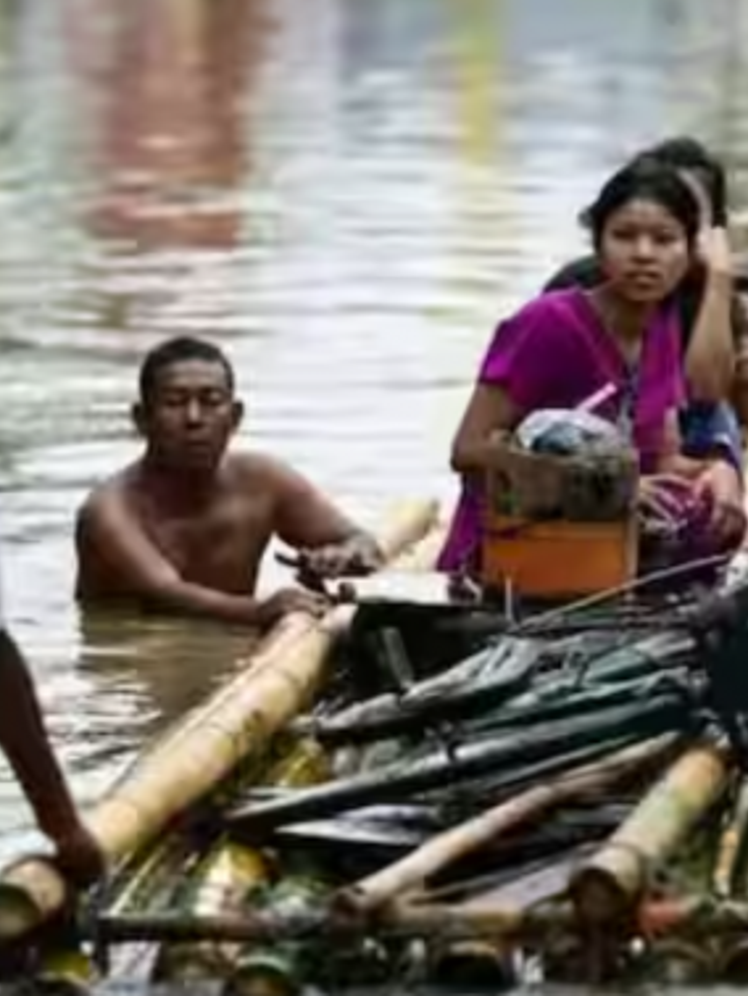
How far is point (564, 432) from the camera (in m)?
18.822
